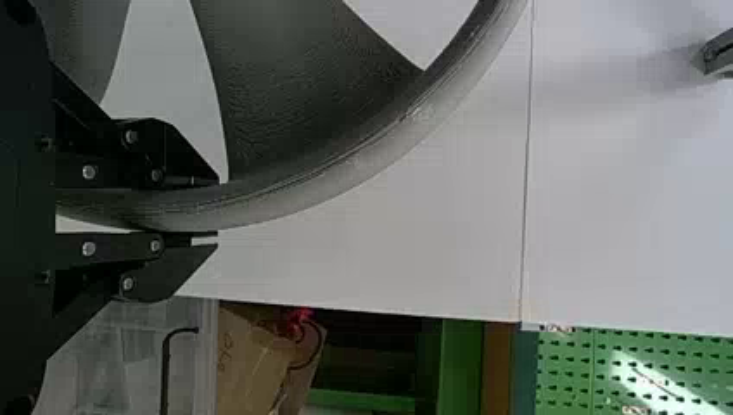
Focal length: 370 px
### Could you check if the gray wheel at (301, 94) is closer to the camera than 0.26 metres? Return a boolean.
True

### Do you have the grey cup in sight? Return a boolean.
False

